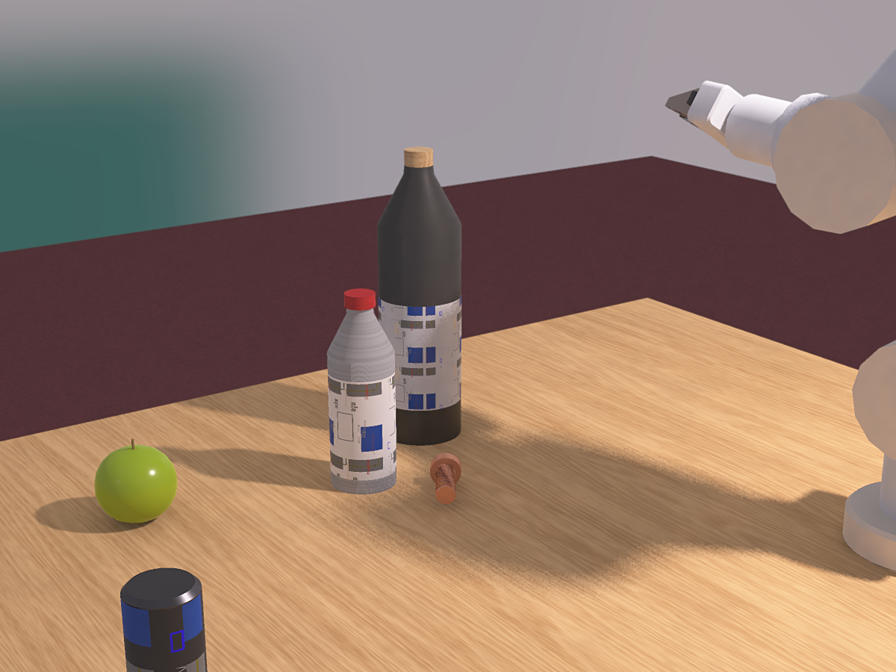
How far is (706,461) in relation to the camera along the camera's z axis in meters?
1.444

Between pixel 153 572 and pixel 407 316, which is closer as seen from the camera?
pixel 153 572

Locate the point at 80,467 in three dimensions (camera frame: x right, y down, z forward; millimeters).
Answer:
(-379, 135, 1435)

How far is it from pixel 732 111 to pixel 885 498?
1.218 ft

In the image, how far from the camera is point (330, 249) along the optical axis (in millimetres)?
5566

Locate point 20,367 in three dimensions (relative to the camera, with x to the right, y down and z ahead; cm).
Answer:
(-129.7, 9.6, 422.2)

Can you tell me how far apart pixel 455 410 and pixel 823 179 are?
519 mm

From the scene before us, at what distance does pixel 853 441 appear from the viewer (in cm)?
149.5

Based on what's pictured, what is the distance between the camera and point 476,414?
1.572 metres

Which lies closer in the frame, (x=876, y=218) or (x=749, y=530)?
(x=876, y=218)

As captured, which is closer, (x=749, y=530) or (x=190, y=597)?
(x=190, y=597)

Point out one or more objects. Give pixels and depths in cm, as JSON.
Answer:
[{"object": "bottle", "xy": [361, 400], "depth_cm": 133.8}]

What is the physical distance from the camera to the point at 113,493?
1274 millimetres

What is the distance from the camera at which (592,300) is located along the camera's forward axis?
4.880m

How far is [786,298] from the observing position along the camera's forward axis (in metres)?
4.900

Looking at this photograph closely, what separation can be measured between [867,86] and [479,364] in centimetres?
71.9

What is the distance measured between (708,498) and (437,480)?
265 millimetres

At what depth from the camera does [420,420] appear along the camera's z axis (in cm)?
147.7
